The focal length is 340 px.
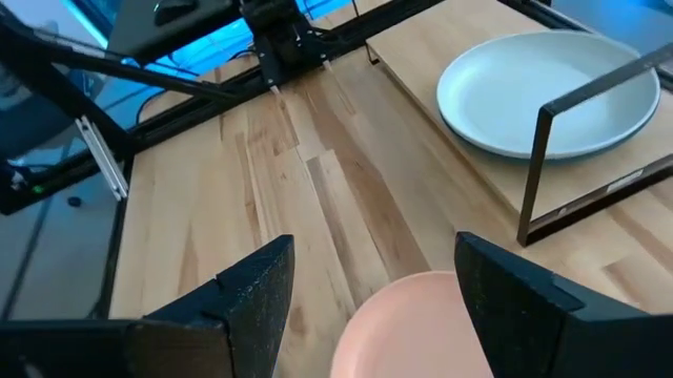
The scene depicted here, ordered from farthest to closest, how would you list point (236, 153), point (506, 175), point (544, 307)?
1. point (236, 153)
2. point (506, 175)
3. point (544, 307)

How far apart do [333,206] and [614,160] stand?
0.30 metres

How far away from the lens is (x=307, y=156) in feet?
1.68

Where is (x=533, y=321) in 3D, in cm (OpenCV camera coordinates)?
(3.9, 2.7, 6.8)

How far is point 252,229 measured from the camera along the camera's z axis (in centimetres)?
46.1

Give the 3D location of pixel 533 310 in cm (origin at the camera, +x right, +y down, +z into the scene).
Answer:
(3.9, 2.4, 6.8)

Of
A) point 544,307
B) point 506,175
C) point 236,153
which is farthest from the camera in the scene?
point 236,153

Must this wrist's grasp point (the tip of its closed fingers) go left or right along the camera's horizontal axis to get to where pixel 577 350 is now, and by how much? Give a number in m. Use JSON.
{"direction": "right", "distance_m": 0.029}

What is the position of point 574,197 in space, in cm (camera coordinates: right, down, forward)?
(20.8, 0.7, 30.3)

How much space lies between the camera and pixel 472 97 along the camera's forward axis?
14.94 inches

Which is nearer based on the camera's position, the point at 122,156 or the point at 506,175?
the point at 506,175

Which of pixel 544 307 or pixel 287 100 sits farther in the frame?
pixel 287 100

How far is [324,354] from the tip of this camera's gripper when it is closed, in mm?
270

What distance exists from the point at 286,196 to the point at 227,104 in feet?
0.93

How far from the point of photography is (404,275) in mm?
358

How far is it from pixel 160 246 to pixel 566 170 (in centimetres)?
51.8

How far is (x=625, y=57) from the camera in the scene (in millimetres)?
325

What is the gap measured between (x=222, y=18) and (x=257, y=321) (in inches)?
36.95

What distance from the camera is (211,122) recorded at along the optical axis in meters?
0.65

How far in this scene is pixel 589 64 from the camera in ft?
1.15

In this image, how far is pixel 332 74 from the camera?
61.8 centimetres

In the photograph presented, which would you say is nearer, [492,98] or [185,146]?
[492,98]

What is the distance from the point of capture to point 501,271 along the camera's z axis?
0.258 feet

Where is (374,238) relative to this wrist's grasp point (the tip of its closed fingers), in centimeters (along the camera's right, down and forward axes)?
(2.8, 3.8, 28.5)

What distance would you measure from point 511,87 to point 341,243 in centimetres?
25.8

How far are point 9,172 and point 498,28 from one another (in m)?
0.90

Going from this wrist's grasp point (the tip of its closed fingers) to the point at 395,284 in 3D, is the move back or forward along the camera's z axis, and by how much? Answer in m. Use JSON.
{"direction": "forward", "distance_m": 0.213}
